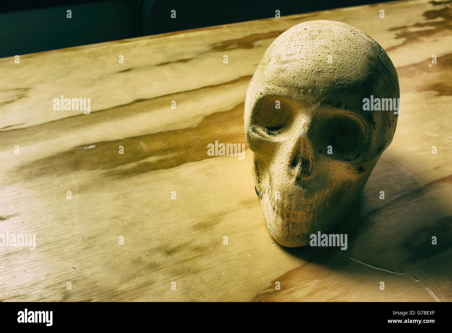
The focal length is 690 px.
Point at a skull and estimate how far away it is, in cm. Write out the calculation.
Pixel: (316, 125)
Opposite edges: (290, 247), (337, 22)
Span in pixels = √((337 − 290)² + (247 − 22)²) = 230 px
Physical span ≈ 18.0 cm
Distance = focal length × physical span ÷ span in pixels = 690 × 18.0 ÷ 230 = 54.0 cm
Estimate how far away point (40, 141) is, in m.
0.681
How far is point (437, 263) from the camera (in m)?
0.557
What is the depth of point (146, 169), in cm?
65.3
